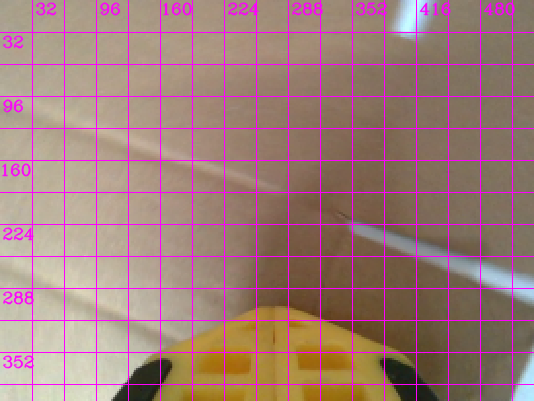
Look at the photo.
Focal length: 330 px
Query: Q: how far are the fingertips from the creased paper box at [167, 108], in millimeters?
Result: 72 millimetres
